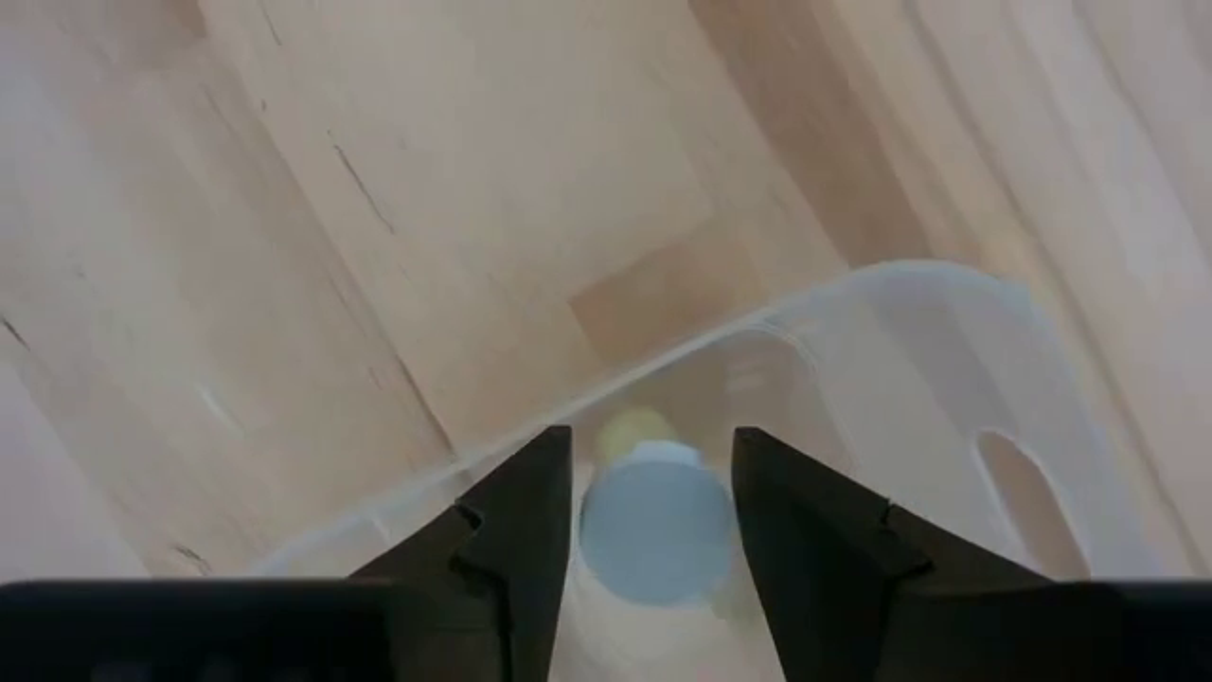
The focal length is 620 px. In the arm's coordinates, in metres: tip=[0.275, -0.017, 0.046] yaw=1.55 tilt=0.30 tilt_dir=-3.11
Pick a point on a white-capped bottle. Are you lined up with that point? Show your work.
White-capped bottle: at (652, 535)
Going straight down, the gripper lands at: (665, 448)
Gap right in the image: about -0.003 m
Gap up in the image: about -0.011 m
Image right, in the arm's axes = (cos(yaw), sin(yaw)) = (cos(1.55), sin(1.55)) = (0.021, 1.000)
Image up, in the arm's axes = (-sin(yaw), cos(yaw)) = (-1.000, 0.021)
Move = gap right * image right + gap up * image up = -0.003 * (0.021, 1.000) + (-0.011) * (-1.000, 0.021) = (0.011, -0.003) m
New position = tip + move = (0.275, -0.017) + (0.011, -0.003) = (0.286, -0.020) m
Length of the move = sqrt(0.011^2 + (-0.003)^2) = 0.011 m
Lined up (within 0.02 m)? 0.011 < 0.02, so yes
